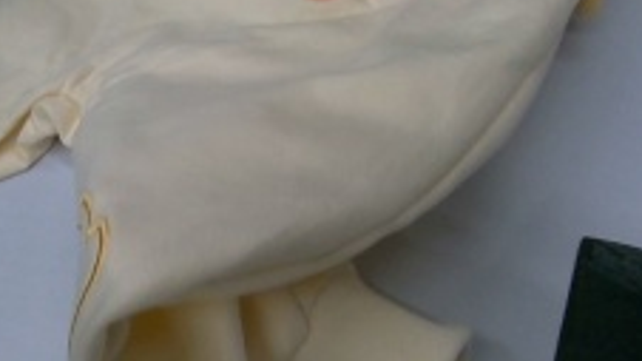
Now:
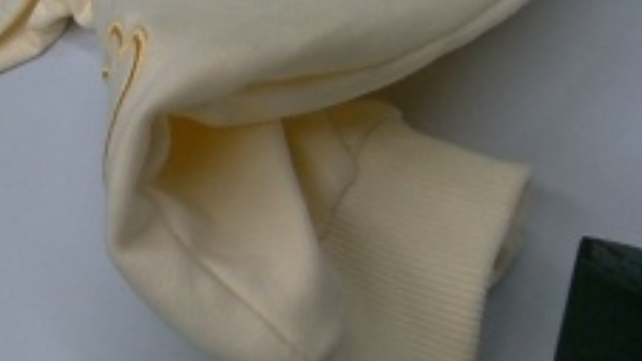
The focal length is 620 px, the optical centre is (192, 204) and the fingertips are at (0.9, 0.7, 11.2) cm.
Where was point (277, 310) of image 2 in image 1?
out of view
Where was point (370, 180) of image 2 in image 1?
[320, 339]
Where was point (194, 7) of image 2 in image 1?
[153, 200]
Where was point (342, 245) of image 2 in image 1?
out of view
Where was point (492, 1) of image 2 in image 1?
[425, 191]
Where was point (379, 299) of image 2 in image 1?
out of view
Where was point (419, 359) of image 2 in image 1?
out of view
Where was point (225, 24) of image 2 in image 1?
[179, 225]
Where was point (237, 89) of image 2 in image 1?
[187, 290]
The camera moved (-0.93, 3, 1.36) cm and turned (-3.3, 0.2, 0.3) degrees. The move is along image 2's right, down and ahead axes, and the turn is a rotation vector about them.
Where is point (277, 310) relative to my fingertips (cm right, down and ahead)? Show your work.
In image 1: out of view, so can't triangulate
Estimated depth ~ 10.4 cm
Right of the camera = (x - centre x) * depth / focal length = (277 - 192) * 10.4 / 620 = 1.4 cm
Down from the camera = (y - centre y) * depth / focal length = (310 - 204) * 10.4 / 620 = 1.8 cm
Offset = (right, down, depth) - fingertips = (1.4, 1.8, 10.4) - (0.9, 0.7, 11.2) = (0.5, 1.1, -0.8) cm
Between the fingers? yes
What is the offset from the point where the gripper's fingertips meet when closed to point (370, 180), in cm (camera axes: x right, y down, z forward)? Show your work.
In image 1: (320, 339)
Lens distortion: small
With the camera's turn undone = (320, 339) rotated by (3.3, -0.2, -0.3) degrees = (317, 301)
Disparity in y = 301 - 180 = 121 px
Pixels from centre = 301 - 204 = 97 px
Depth = (focal length * move down - pixels from centre * move ahead) / disparity = (620 * 3 - 97 * 1.36) / 121 = (1860 - 131.92) / 121 = 1728.08 / 121 = 14.3 cm
Right of the camera = (x - centre x) * depth / focal length = (370 - 192) * 14.3 / 620 = 4.1 cm
Down from the camera = (y - centre y) * depth / focal length = (180 - 204) * 14.3 / 620 = -0.6 cm
Offset = (right, down, depth) - fingertips = (4.1, -0.6, 14.3) - (0.9, 0.7, 11.2) = (3.2, -1.3, 3.1) cm
Between the fingers? no
